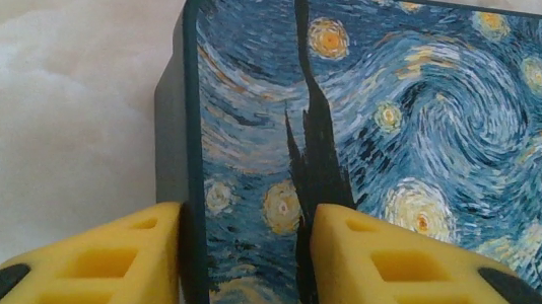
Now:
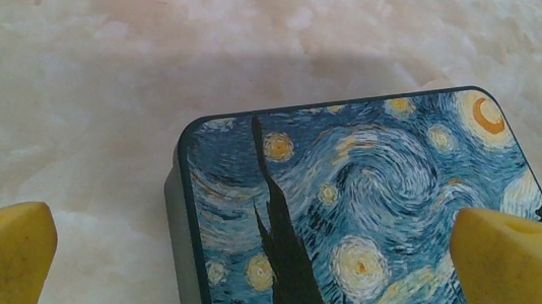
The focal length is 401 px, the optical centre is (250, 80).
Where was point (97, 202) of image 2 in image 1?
[87, 67]
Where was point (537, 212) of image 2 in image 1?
out of view
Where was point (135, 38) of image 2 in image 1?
out of view
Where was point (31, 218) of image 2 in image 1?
on the gripper
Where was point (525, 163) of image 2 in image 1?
out of view
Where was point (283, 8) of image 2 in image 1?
out of view
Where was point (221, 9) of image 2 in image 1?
out of view
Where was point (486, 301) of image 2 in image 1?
on the gripper
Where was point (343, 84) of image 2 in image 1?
out of view
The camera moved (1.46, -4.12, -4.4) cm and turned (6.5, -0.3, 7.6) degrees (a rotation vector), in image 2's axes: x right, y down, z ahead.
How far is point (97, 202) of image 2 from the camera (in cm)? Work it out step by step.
In image 1: (87, 67)
Lens distortion: small
Corrected for the turn = (87, 67) rotated by (-6.5, 0.3, -7.6) degrees = (91, 134)
Shift in y = 134 − 202 = -68 px
Pixels from centre = 134 − 80 = 54 px
Depth = (focal length × move down − pixels from centre × move ahead) / shift = (401 × (-4.12) − 54 × (-4.4)) / (-68) = (-1652.12 − (-237.6)) / (-68) = -1414.52 / (-68) = 20.8 cm
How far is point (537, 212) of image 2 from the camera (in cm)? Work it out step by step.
In image 1: out of view, so can't triangulate
Estimated depth ≈ 18.8 cm
